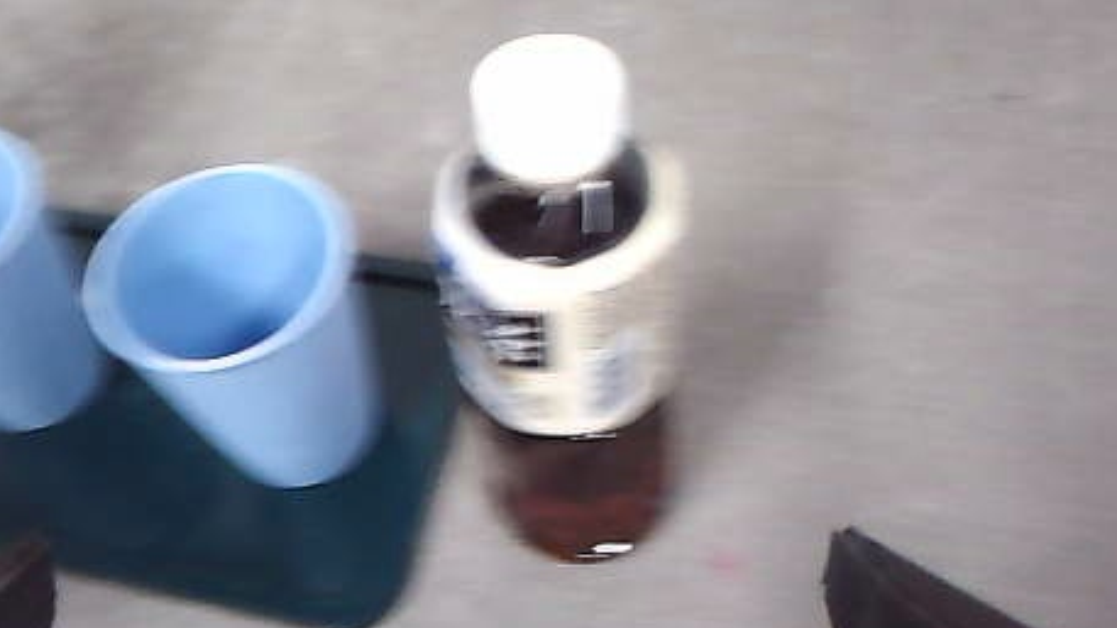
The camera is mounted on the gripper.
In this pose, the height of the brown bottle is 20 centimeters.
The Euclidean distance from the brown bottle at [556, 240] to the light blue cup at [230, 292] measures 19 centimeters.
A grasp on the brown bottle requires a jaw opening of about 6 centimeters.
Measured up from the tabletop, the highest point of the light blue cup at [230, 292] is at 11 centimeters.
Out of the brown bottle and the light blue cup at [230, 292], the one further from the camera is the light blue cup.
